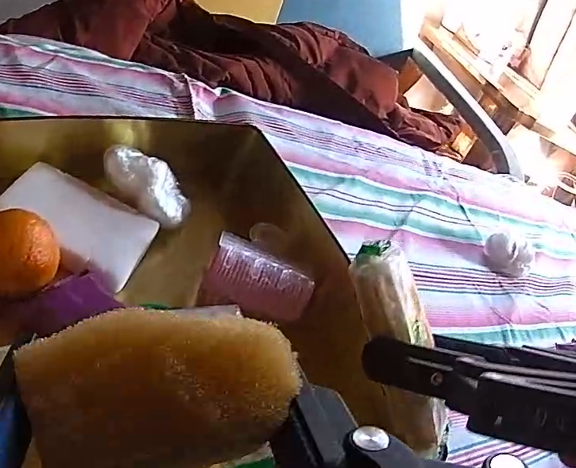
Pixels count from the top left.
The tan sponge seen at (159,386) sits 0.088 m from the camera.
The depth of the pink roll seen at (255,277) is 0.292 m.
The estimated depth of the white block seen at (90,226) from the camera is 0.278 m.
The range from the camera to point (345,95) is 0.646 m.
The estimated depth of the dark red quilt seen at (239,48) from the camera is 0.621 m.
